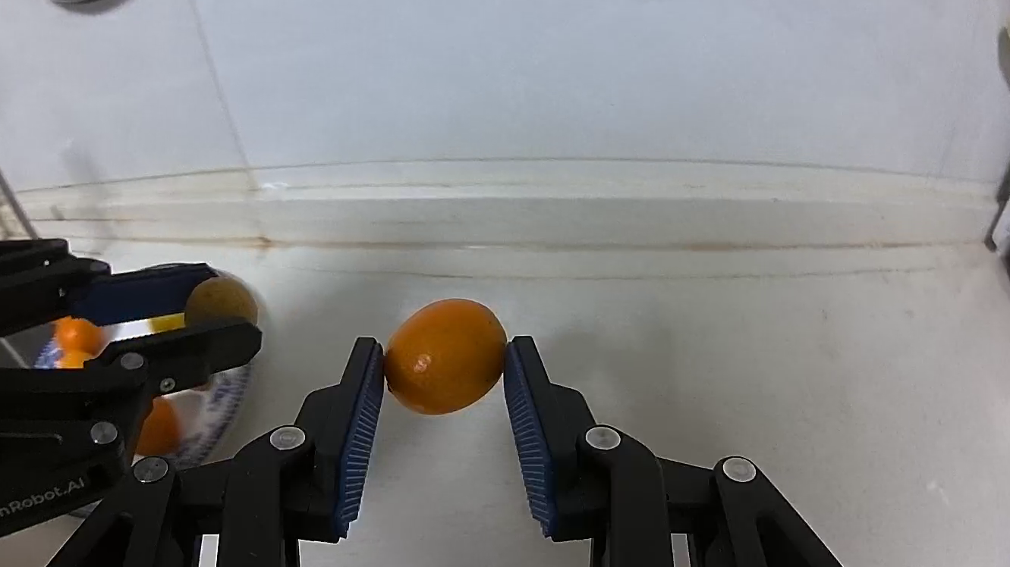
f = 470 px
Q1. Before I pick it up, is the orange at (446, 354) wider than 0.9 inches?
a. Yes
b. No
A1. a.

